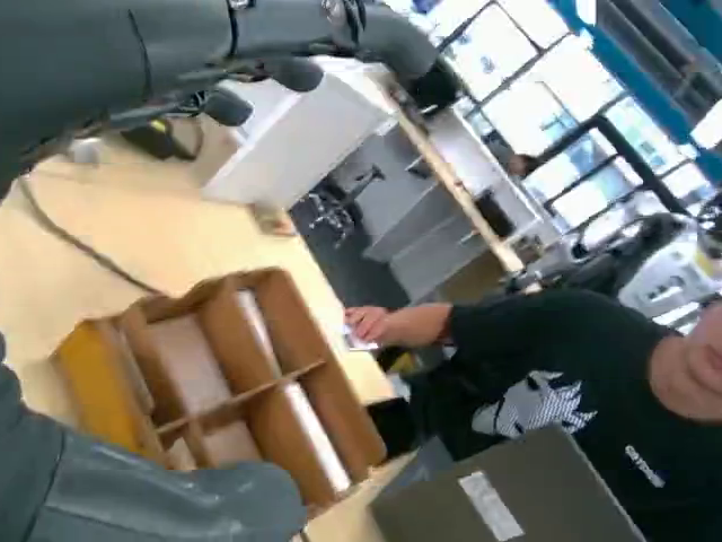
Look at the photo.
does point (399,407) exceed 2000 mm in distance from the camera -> no
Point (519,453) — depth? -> around 448 mm
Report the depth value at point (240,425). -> around 396 mm
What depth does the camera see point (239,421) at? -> around 395 mm
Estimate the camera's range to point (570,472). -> around 421 mm
